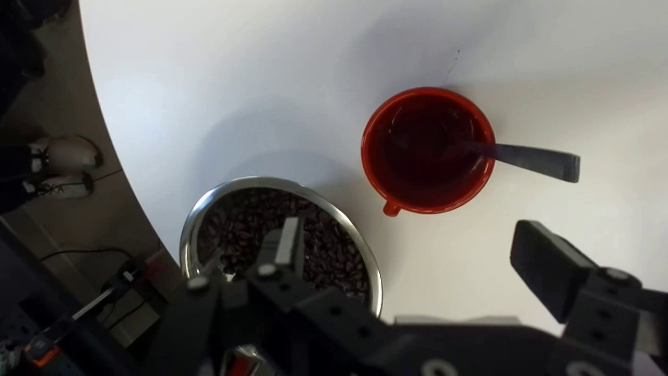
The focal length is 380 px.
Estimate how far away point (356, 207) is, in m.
0.394
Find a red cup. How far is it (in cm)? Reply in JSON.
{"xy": [425, 175], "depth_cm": 33.6}
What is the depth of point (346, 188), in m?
0.390
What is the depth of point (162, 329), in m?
0.089
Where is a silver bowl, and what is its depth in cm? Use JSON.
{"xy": [261, 180], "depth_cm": 33.0}
